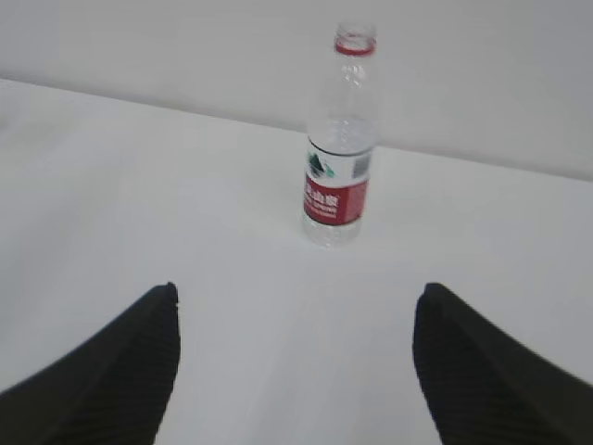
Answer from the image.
<question>Camera-to-spot at (143,347) range? In mm, please.</question>
<answer>roughly 92 mm</answer>
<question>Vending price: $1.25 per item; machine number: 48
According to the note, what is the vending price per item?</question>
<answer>The vending price is $1.25 per item.</answer>
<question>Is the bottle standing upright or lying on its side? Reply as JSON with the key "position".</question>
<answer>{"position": "upright"}</answer>
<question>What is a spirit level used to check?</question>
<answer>A spirit level is used to check whether a surface is perfectly horizontal or vertical.</answer>
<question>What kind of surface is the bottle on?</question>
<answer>A plain white surface</answer>
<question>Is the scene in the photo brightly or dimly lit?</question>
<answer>The scene is brightly lit.</answer>
<question>Compute the depth of the bottle @ (340,139) in camera coordinates. In mm, please.</question>
<answer>roughly 379 mm</answer>
